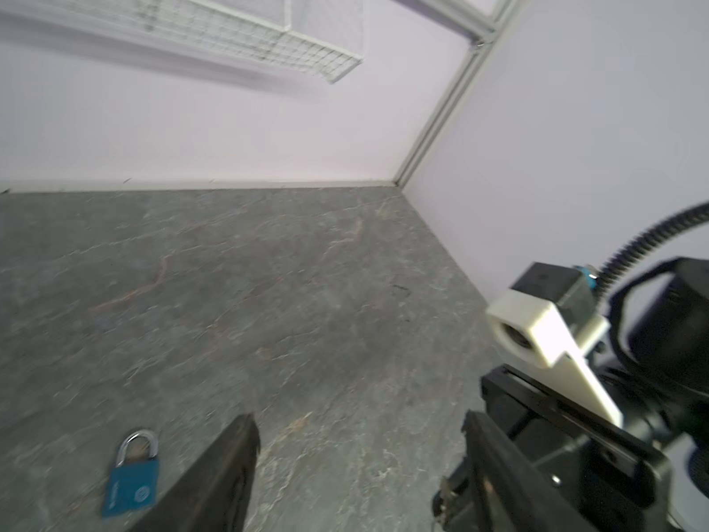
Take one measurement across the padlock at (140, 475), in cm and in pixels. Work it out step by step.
Real size ≈ 3.9 cm
Edges: (112, 470), (156, 478)
Apparent size = √((156 - 112)² + (478 - 470)²) = 45 px
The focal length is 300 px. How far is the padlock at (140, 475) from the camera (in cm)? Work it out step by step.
Distance = focal length × real size / apparent size = 300 × 3.9 / 45 = 26.0 cm
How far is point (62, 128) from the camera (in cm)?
40.1
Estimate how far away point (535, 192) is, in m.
0.653
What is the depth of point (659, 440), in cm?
18.4
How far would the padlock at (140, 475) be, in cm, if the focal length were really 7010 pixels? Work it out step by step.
Distance = focal length × real size / apparent size = 7010 × 3.9 / 45 = 607.5 cm
